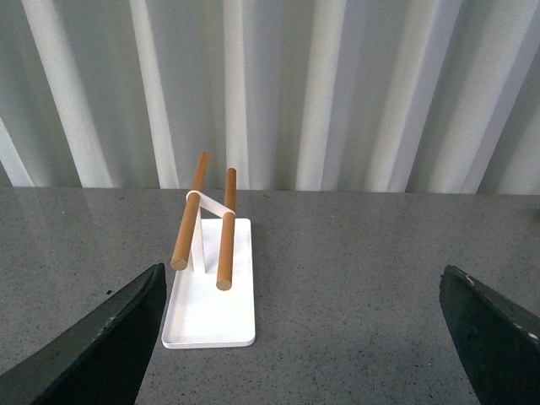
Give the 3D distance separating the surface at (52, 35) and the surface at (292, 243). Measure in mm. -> 503 mm or so.
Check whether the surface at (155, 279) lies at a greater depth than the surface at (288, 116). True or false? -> false
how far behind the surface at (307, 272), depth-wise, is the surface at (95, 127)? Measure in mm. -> 119 mm farther.
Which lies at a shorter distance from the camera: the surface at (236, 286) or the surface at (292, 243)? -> The surface at (236, 286) is closer to the camera.
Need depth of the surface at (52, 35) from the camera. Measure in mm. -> The surface at (52, 35) sits about 523 mm away.
